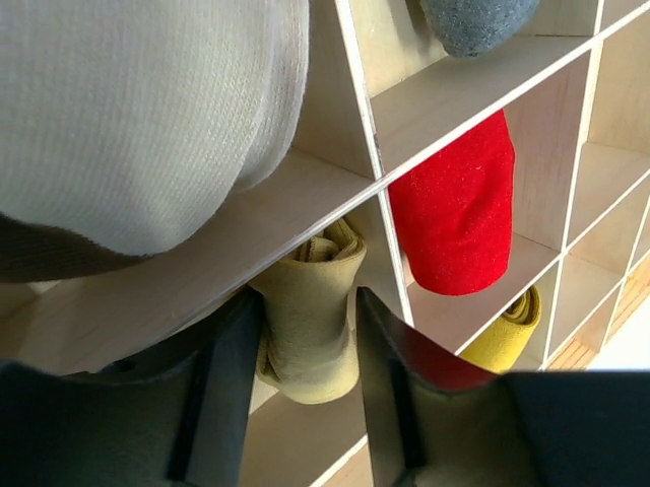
Q1. Figure out whether the surface at x=638, y=286 or the surface at x=184, y=181 is nearer the camera.
A1. That's the surface at x=184, y=181.

Q2. whether the surface at x=393, y=355 is farther from the viewer than the surface at x=185, y=122
A2. yes

Q3. What is the distance between the camera and the surface at x=50, y=162? No need to be exact.
A3. 2 inches or so.

Q4. distance from camera to the surface at x=391, y=116? No need to be exact.
A4. Maybe 5 inches.

Q5. Looking at this photo, what's the depth of the surface at x=190, y=195? No need to be exact.
A5. About 3 inches.

Q6. how far is it the surface at x=391, y=116 to the surface at x=185, y=122
No need to be exact.
A6. My estimate is 4 inches.

